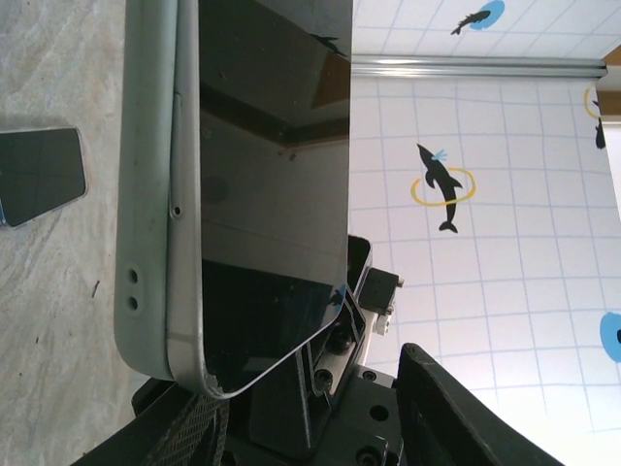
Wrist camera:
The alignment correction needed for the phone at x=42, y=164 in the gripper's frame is 0.23 metres left and 0.02 metres down.
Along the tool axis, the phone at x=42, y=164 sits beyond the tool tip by 0.25 metres.
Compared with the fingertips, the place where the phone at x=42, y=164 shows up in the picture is higher.
